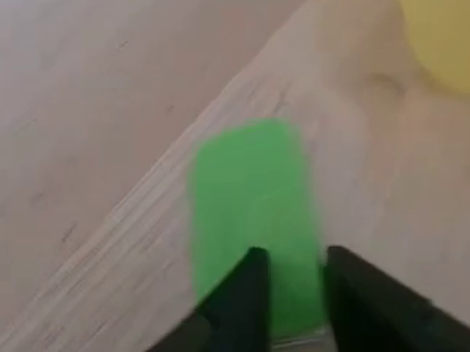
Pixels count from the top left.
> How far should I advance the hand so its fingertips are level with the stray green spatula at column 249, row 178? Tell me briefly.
Approximately 9 millimeters.
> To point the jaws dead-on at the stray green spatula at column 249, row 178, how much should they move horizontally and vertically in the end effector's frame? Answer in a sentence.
I'd say 10 millimeters left and 18 millimeters up.
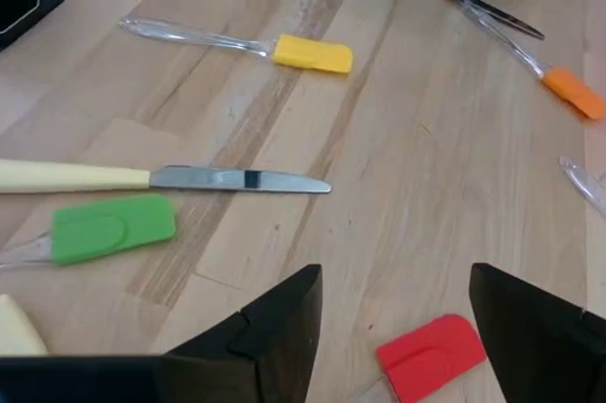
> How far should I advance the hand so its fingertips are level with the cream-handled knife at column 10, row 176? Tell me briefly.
Approximately 102 millimeters.
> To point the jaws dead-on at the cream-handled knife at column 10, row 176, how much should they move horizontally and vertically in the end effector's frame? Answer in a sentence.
I'd say 199 millimeters left and 3 millimeters up.
